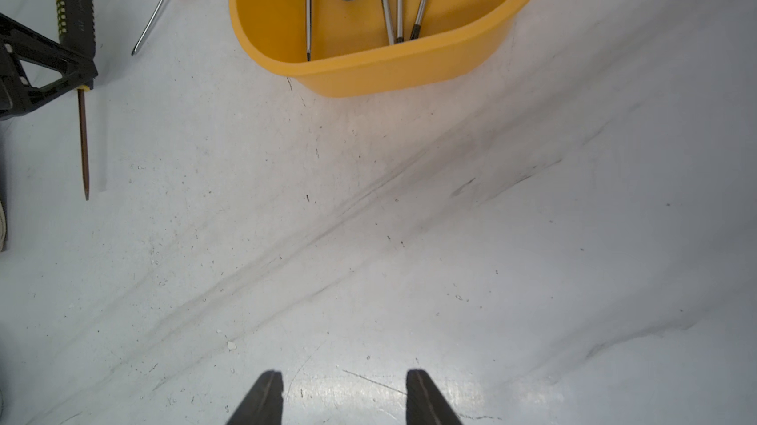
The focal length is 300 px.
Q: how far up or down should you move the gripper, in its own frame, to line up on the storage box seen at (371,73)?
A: Move 3 inches up.
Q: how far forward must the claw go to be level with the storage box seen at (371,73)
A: 4 inches.
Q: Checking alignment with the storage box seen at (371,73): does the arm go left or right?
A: Hmm, right.
